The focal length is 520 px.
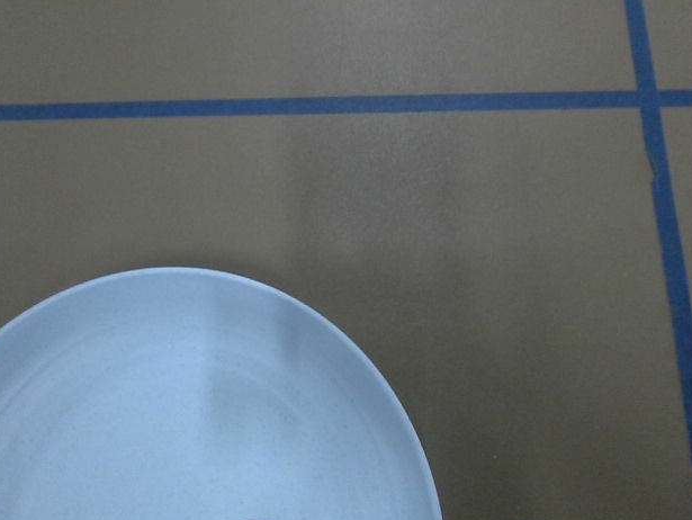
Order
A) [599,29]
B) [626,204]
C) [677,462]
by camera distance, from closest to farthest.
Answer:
[677,462] < [626,204] < [599,29]

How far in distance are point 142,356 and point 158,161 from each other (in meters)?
0.10

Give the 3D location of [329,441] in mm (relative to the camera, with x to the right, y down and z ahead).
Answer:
(-7, 76, 216)

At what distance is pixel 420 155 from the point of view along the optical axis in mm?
251

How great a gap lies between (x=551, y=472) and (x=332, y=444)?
0.09m

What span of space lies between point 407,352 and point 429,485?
55 millimetres

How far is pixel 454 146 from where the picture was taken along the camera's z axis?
0.824ft

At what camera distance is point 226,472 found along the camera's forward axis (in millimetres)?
218

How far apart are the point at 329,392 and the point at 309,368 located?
0.01 m

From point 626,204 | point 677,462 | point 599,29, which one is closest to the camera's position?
point 677,462

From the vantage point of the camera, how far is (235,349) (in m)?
0.23

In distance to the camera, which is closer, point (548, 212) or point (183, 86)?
point (548, 212)

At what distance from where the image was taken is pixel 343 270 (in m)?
0.24

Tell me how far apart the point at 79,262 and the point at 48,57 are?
0.12m

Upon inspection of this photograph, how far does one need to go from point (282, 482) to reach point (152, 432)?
6.0 centimetres

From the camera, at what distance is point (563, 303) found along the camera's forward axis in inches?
9.08

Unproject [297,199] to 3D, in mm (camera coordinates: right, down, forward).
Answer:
(-23, -29, 249)

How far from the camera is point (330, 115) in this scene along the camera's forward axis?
259 millimetres

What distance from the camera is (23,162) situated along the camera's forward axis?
0.26 meters

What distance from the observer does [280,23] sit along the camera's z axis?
0.27m

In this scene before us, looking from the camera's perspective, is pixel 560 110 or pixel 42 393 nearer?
pixel 42 393

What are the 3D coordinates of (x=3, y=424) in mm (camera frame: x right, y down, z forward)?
(-148, 71, 224)
